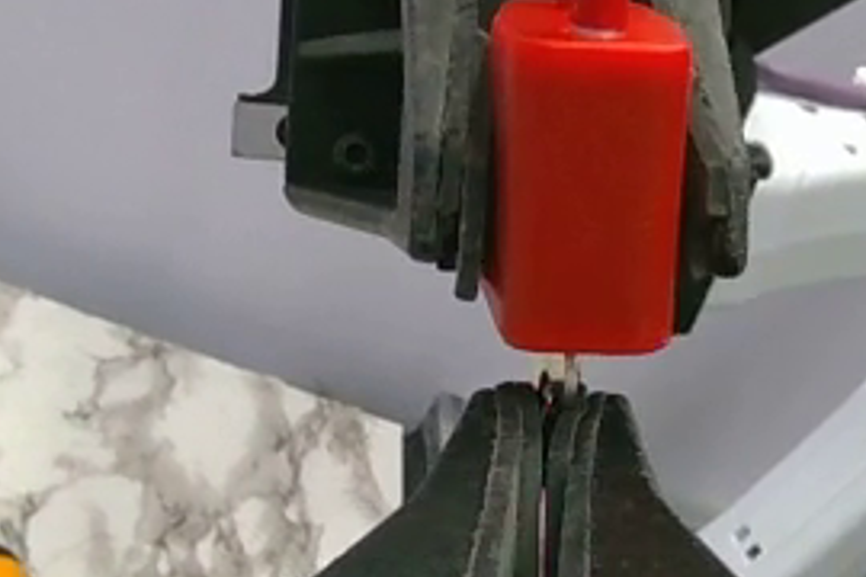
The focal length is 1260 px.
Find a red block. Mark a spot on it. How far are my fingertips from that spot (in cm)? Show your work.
Where the fingertips would meet: at (556, 422), depth ~ 14.9 cm
Red block: at (591, 110), depth ~ 11.4 cm
Ahead = object depth - fingertip depth = 11.4 - 14.9 = -3.5 cm
Right of the fingertips ~ 0.5 cm
Down from the fingertips ~ -3.3 cm
Distance = sqrt(ahead**2 + right**2 + down**2) = sqrt((-3.5)**2 + 0.5**2 + (-3.3)**2) = 4.8 cm
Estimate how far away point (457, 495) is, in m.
0.105
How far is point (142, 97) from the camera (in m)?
0.706
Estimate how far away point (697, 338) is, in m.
0.866
